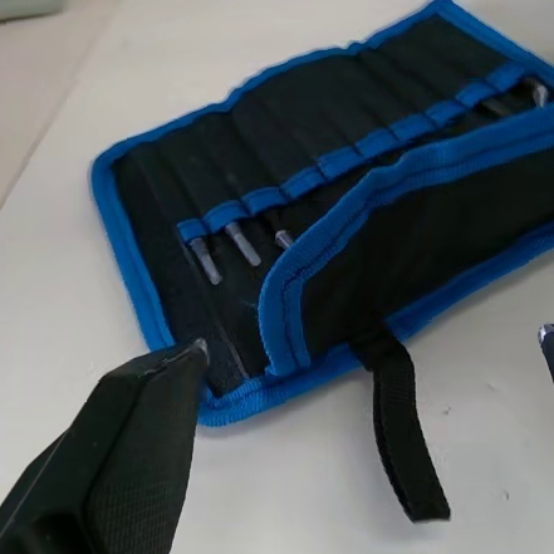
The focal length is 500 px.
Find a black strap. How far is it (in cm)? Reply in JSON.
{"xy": [403, 429], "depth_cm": 14.4}
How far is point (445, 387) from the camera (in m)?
0.16
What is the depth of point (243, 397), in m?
0.16
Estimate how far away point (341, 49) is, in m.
0.25
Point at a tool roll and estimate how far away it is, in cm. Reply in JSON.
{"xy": [429, 231], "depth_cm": 15.4}
